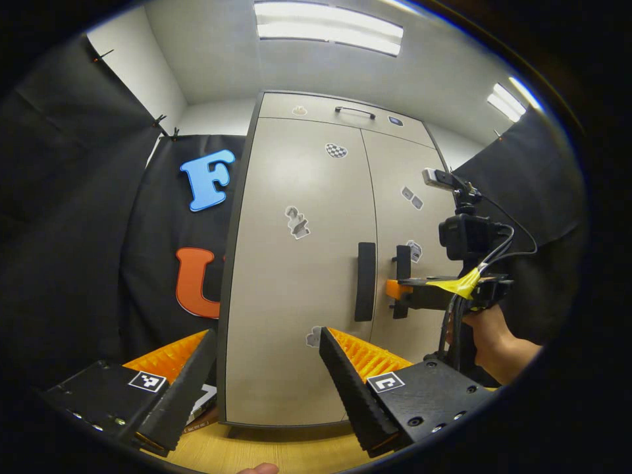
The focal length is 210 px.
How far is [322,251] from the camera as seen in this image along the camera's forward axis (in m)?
0.329

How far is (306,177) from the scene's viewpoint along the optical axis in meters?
0.355

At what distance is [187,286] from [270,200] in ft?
1.739

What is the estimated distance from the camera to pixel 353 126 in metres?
0.423

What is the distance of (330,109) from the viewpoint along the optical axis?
0.430m

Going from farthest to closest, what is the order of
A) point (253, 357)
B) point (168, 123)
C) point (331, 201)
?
point (168, 123), point (331, 201), point (253, 357)

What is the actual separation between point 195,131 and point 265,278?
5.211 feet

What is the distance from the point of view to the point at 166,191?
2.144 feet

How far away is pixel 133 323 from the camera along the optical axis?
47.2 centimetres

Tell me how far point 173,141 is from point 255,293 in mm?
919

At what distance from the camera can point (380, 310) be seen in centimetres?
32.6

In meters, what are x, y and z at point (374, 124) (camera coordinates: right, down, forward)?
(0.159, -0.311, 0.442)

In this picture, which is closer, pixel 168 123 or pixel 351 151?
pixel 351 151

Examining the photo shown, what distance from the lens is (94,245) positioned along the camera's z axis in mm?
350

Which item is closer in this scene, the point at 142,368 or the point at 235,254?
the point at 142,368

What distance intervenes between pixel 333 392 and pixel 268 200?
399 millimetres

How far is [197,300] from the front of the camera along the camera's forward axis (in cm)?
61.1

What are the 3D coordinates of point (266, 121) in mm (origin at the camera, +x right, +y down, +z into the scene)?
(-91, -280, 376)

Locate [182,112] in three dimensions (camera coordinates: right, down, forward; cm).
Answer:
(-106.0, -124.4, 122.7)

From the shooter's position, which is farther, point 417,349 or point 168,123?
point 168,123

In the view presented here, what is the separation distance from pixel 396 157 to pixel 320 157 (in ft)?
0.591

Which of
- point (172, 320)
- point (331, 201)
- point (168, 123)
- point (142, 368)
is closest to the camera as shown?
point (142, 368)

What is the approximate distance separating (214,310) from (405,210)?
2.192 ft
